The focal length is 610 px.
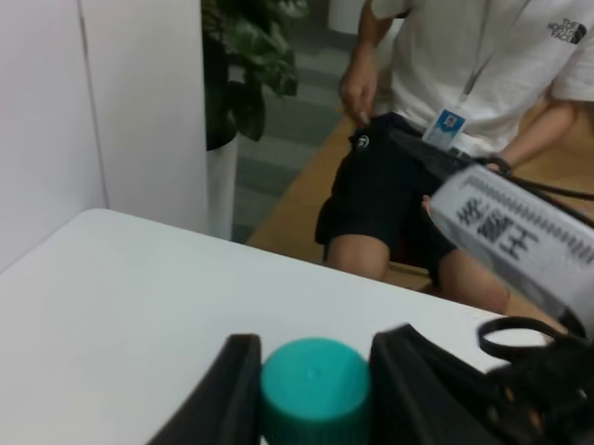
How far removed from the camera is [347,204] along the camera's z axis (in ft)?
3.477

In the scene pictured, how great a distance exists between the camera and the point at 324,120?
272.5cm

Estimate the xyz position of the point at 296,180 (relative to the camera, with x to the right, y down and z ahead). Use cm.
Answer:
(-0.2, -15.5, 222.9)

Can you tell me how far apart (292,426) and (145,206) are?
0.852 m

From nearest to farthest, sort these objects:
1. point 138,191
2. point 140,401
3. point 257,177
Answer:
point 140,401
point 138,191
point 257,177

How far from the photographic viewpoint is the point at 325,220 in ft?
3.561

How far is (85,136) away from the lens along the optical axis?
0.733m

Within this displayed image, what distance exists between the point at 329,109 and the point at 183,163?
1.893 metres

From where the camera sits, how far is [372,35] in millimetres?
1151

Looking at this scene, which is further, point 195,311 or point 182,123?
point 182,123

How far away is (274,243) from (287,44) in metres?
0.690

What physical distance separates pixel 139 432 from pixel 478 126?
801 millimetres

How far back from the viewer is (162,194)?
964 mm

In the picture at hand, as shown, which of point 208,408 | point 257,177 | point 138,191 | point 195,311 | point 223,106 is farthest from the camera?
point 257,177

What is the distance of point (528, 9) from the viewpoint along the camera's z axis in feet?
3.051

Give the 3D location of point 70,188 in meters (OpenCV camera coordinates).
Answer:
(-0.268, -0.040, 0.730)

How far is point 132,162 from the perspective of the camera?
0.853 metres

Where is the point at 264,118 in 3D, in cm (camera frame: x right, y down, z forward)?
(-8.2, -26.0, 153.5)

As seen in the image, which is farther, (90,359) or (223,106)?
(223,106)

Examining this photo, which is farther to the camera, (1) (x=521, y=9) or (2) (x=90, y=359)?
(1) (x=521, y=9)

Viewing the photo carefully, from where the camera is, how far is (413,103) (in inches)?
44.61

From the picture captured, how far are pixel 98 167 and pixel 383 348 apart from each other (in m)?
0.721

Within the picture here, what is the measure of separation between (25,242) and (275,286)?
27.7cm
